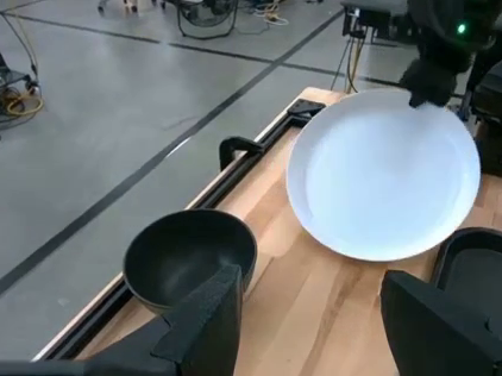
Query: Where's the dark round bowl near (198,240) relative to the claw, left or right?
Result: Should be left.
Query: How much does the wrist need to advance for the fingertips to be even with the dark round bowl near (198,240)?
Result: I'd say 0.357m.
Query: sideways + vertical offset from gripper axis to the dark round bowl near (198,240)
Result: Shift 0.113m left and 0.144m down.
